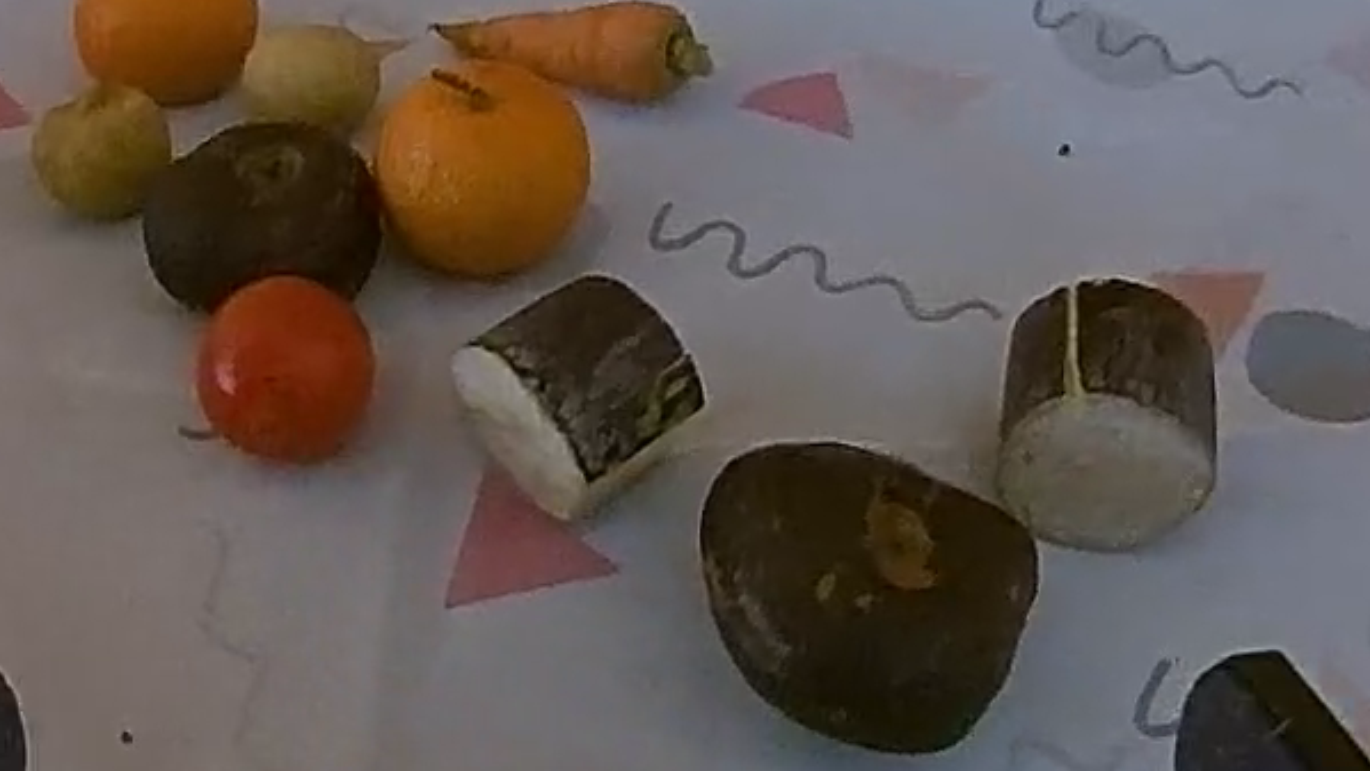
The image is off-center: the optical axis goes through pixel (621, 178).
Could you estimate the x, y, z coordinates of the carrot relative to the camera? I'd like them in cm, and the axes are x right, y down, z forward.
(0.5, -3.7, 28.6)

